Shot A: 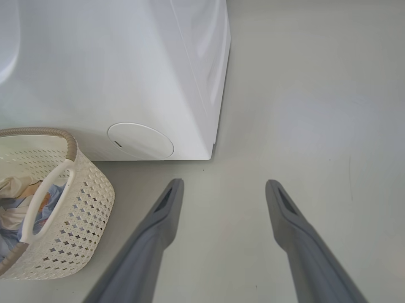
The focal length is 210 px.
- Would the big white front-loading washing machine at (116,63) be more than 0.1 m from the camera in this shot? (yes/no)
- Yes
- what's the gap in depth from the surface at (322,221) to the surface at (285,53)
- 0.220 m
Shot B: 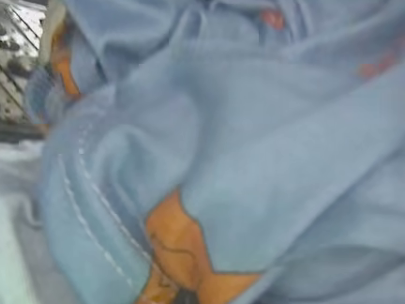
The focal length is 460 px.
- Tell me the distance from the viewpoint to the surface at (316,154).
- 0.081 m
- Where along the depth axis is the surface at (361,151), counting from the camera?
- 0.081 m
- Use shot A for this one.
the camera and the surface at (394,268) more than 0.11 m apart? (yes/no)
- Yes
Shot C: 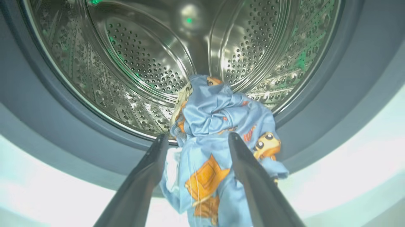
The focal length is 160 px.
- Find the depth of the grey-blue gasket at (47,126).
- 0.129 m
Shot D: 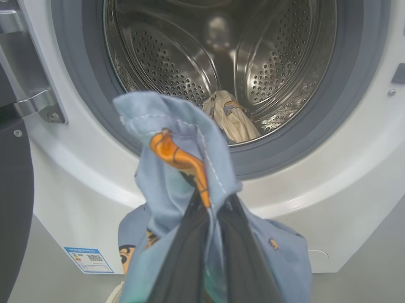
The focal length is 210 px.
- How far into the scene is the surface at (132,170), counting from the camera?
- 0.298 m
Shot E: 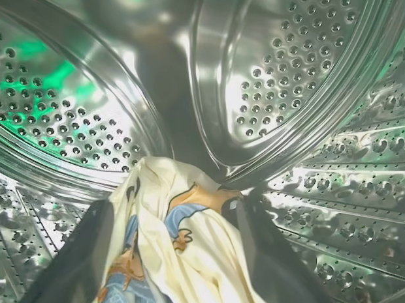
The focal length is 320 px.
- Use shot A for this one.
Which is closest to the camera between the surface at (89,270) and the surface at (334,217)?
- The surface at (334,217)
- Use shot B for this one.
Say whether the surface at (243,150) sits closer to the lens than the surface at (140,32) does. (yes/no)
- Yes
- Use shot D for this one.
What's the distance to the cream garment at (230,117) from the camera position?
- 0.423 m
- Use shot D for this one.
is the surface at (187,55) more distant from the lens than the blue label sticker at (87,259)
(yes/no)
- Yes
